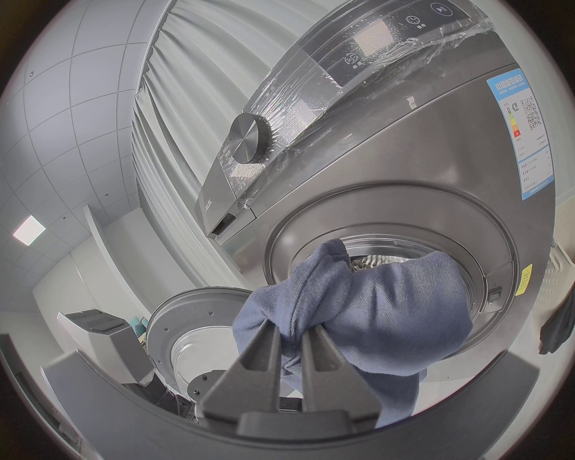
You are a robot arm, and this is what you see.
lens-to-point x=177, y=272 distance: 2.704m
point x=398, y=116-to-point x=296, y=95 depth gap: 0.029m
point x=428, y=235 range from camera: 0.131m
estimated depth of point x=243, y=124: 0.154m
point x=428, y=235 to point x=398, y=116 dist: 0.122m
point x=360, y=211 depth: 0.161m
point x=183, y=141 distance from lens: 0.973m
